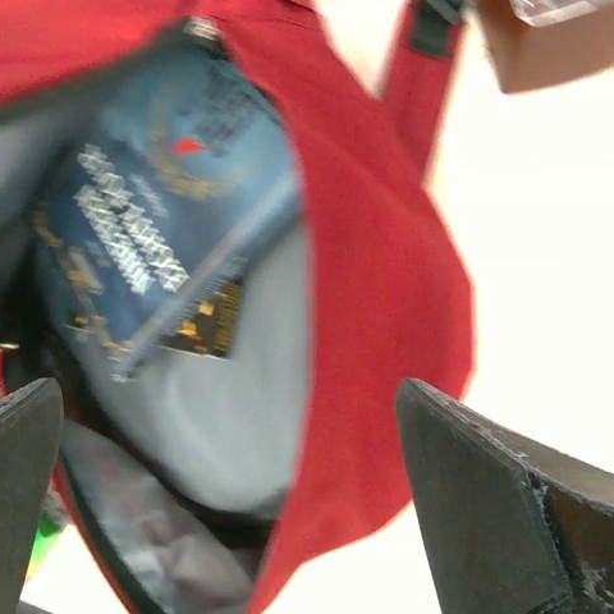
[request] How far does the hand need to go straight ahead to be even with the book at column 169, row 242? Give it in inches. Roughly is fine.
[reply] Roughly 6 in ahead of the tips.
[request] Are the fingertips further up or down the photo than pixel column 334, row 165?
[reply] The fingertips are further down in the photo.
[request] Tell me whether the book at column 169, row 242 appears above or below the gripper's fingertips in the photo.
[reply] The book at column 169, row 242 appears above the gripper's fingertips in the photo.
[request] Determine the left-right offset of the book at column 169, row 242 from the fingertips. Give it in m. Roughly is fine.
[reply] About 0.04 m left, I think.
